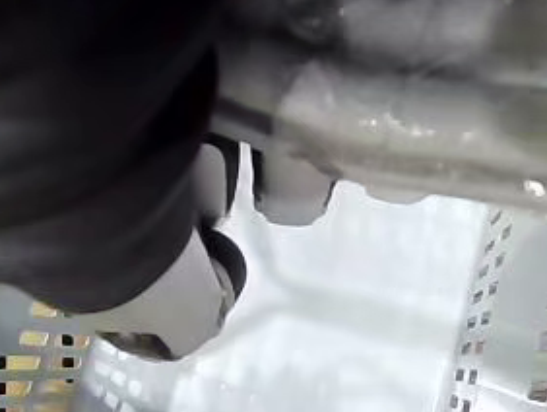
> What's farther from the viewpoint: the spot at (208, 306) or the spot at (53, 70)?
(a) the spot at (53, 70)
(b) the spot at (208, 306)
b
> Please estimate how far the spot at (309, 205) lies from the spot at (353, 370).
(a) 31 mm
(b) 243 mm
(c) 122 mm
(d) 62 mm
b
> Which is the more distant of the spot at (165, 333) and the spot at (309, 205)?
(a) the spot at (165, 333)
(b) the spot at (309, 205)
b
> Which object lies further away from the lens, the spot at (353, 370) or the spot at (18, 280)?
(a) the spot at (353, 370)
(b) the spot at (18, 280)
a
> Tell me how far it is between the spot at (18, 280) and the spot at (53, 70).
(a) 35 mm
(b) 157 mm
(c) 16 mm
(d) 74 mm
a
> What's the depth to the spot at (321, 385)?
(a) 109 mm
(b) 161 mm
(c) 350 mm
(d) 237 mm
c
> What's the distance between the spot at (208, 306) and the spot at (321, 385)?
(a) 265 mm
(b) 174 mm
a
